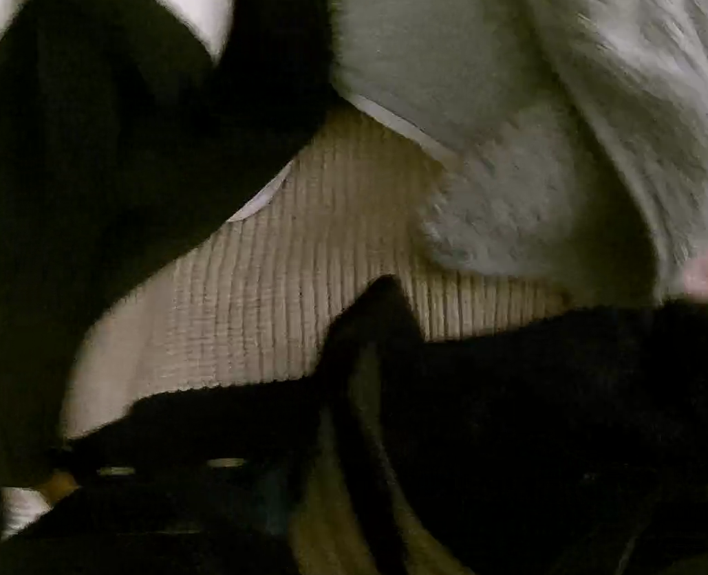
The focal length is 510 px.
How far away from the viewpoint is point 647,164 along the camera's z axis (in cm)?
12.7

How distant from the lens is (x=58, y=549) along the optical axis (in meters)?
0.062

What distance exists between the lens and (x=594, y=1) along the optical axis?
11.8 cm

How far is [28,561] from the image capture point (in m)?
0.057

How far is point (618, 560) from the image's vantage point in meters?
0.059

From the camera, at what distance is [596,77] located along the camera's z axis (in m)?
0.124

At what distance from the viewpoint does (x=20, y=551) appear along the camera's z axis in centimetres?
5.9

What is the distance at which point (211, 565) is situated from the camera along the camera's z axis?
0.065 m
